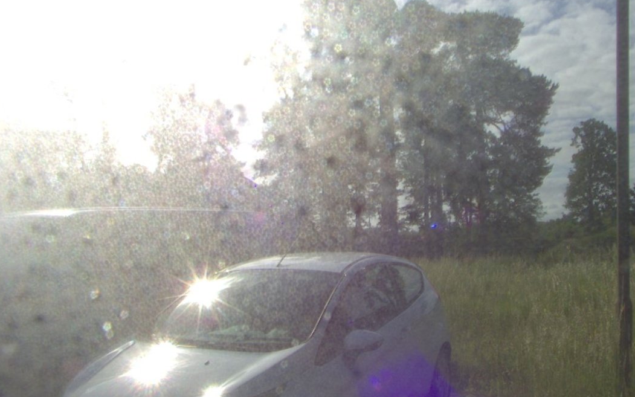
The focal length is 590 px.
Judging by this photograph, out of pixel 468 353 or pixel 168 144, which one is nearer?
pixel 468 353

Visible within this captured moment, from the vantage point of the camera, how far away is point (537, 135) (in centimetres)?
4603

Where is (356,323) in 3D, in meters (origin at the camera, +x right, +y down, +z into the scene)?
(0.32, 0.97, 4.71)

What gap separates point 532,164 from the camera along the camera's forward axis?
46.3 metres

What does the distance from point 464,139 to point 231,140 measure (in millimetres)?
26386

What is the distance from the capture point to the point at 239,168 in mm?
62264

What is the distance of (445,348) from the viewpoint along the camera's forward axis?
5.34 metres

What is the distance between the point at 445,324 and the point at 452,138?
135ft

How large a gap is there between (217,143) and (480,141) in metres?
30.5

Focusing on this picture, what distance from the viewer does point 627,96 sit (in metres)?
4.15

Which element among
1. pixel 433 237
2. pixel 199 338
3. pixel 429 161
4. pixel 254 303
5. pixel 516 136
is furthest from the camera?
pixel 429 161

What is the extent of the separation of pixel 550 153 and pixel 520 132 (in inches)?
149

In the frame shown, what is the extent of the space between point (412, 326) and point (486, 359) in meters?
2.12

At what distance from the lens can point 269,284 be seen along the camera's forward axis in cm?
522

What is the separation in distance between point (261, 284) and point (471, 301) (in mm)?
6819

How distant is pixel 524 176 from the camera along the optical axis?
145ft

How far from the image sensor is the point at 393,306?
179 inches

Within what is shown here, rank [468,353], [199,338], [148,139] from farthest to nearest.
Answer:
[148,139] > [468,353] > [199,338]

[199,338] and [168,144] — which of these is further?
[168,144]

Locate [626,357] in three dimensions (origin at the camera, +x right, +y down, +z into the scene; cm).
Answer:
(185, 92, 351)

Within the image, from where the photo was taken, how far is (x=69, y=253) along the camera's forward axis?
605 cm

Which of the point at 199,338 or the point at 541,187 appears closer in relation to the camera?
the point at 199,338

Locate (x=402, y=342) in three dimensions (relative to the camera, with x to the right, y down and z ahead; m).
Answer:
(0.63, 1.02, 4.33)
